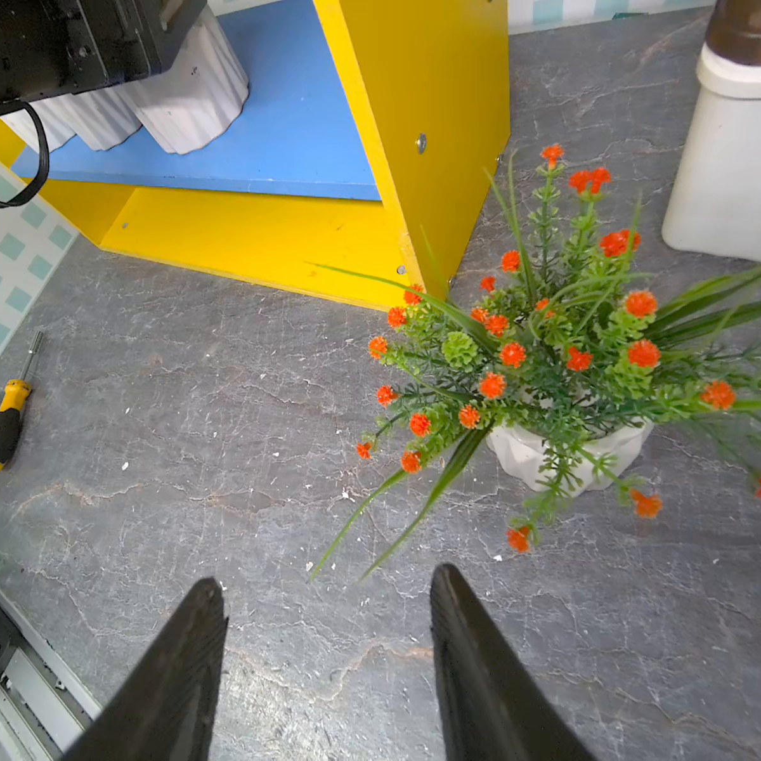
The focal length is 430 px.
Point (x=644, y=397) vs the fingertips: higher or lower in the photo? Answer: higher
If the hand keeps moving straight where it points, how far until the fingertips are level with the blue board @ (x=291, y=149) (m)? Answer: 0.266 metres
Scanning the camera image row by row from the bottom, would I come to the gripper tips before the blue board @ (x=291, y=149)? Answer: yes
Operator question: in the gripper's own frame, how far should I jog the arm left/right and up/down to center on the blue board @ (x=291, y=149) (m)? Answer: 0.021 metres left / 0.083 metres up
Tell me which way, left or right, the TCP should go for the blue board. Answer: left
